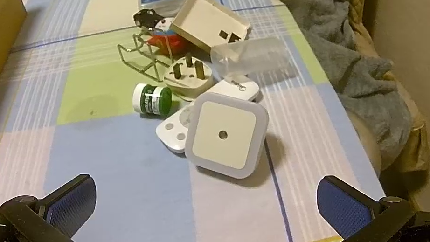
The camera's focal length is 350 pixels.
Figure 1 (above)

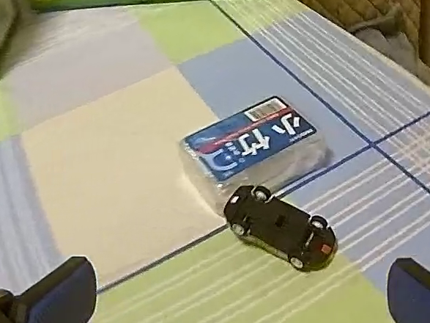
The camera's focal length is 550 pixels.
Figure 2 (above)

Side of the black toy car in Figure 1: left.
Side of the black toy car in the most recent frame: right.
